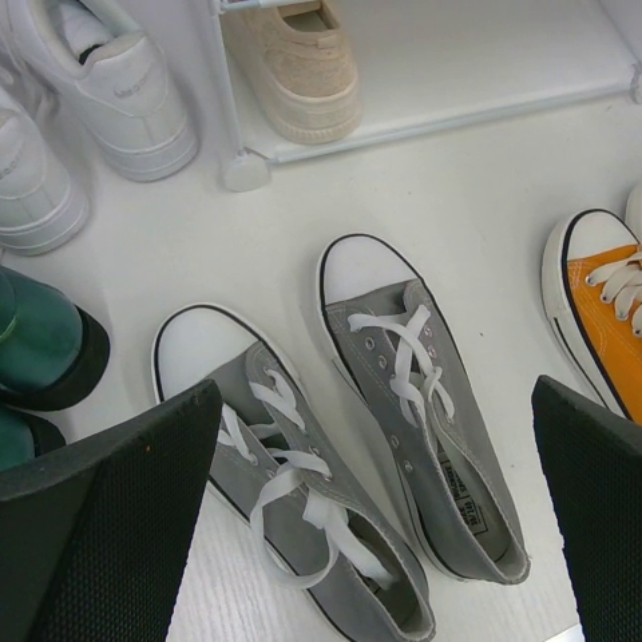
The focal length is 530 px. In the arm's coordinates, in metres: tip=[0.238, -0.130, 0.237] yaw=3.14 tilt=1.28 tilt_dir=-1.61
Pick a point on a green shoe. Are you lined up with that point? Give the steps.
Green shoe: at (20, 347)
Spot straight below the gripper: (346, 468)
Gap right in the picture ≈ -0.185 m
Gap up in the picture ≈ 0.063 m
Picture right, in the arm's axes = (cos(yaw), sin(yaw)) = (cos(3.14), sin(3.14)) = (-1.000, 0.002)
Picture up, in the arm's axes = (-sin(yaw), cos(yaw)) = (-0.002, -1.000)
Move = gap right × picture right + gap up × picture up = -0.185 × (-1.000, 0.002) + 0.063 × (-0.002, -1.000) = (0.185, -0.063) m
Target = tip + move = (0.238, -0.130) + (0.185, -0.063) = (0.423, -0.193) m
Distance to move = √(0.185² + (-0.063)²) = 0.195 m
Lined up (within 0.02 m)? 0.195 ≥ 0.02, so no
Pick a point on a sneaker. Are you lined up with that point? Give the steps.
Sneaker: at (292, 52)
Spot straight below the gripper: (346, 468)
Gap right in the picture ≈ -0.046 m
Gap up in the picture ≈ 0.299 m
Picture right, in the arm's axes = (cos(yaw), sin(yaw)) = (cos(3.14), sin(3.14)) = (-1.000, 0.002)
Picture up, in the arm's axes = (-sin(yaw), cos(yaw)) = (-0.002, -1.000)
Move = gap right × picture right + gap up × picture up = -0.046 × (-1.000, 0.002) + 0.299 × (-0.002, -1.000) = (0.045, -0.299) m
Target = tip + move = (0.238, -0.130) + (0.045, -0.299) = (0.283, -0.429) m
Distance to move = √(0.045² + (-0.299)²) = 0.302 m
Lined up (within 0.02 m)? 0.302 ≥ 0.02, so no
